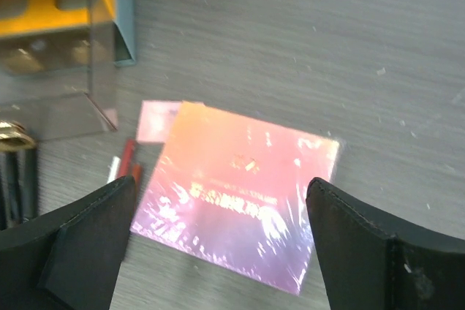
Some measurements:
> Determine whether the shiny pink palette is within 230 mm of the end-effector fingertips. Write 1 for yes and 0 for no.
1
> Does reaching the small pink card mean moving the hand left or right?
left
